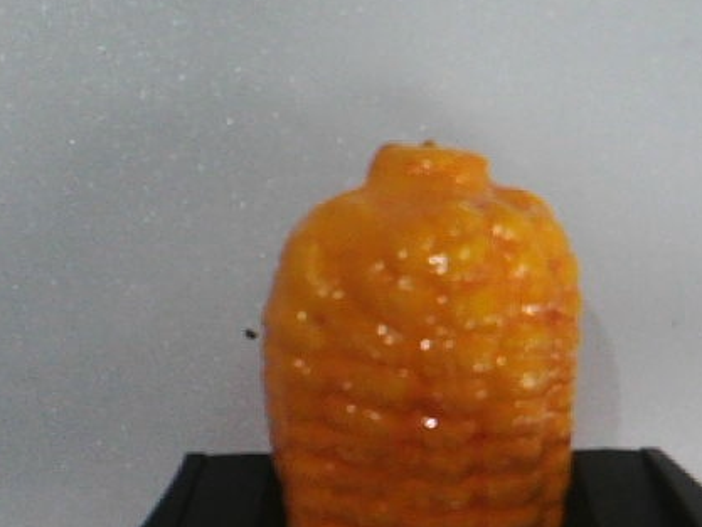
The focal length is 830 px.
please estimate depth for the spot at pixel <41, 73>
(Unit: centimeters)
13.9 centimeters
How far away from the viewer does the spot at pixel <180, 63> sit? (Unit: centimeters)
13.8 centimeters
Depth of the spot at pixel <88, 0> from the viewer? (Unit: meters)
0.138 meters
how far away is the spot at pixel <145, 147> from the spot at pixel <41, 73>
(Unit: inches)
0.8 inches
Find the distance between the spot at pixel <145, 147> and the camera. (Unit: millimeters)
139 millimeters
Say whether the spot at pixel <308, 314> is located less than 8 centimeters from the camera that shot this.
no
